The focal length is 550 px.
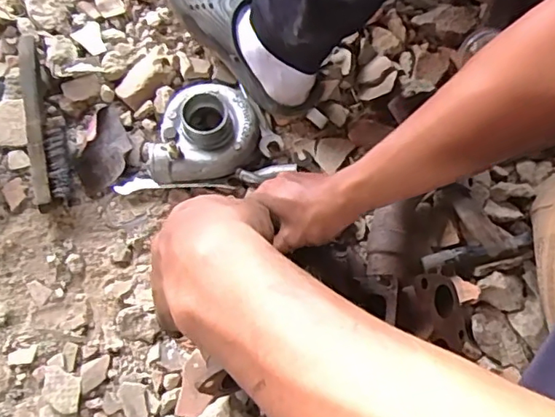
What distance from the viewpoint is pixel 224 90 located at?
0.723 m

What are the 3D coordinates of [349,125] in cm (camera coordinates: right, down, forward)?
(9.7, -11.2, 74.1)

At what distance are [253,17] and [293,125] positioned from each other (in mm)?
155

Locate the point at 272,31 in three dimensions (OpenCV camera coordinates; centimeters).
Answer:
(-0.6, -20.7, 64.3)

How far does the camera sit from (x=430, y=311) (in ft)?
1.849

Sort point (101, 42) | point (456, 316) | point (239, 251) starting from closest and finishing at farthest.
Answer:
point (239, 251), point (456, 316), point (101, 42)

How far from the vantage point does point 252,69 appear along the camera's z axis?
2.293ft

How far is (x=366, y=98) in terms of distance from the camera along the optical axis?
752 millimetres

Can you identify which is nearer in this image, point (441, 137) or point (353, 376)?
point (353, 376)

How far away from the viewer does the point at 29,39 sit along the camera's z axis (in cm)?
70.6

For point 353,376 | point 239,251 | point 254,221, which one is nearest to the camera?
point 353,376

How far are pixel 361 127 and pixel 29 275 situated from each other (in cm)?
46.3

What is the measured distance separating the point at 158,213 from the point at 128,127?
125 mm

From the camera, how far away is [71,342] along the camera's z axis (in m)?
0.647

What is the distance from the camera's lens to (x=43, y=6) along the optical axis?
76.1cm

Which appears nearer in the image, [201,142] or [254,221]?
[254,221]

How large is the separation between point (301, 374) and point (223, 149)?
516 millimetres

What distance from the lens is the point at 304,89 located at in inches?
27.07

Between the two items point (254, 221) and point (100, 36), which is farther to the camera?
point (100, 36)

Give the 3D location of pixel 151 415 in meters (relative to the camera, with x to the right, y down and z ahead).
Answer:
(-0.142, 0.233, 0.618)

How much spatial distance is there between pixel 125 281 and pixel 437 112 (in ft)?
1.402

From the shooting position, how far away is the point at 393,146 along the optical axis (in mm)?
461

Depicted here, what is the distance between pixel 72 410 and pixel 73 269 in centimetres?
16.5
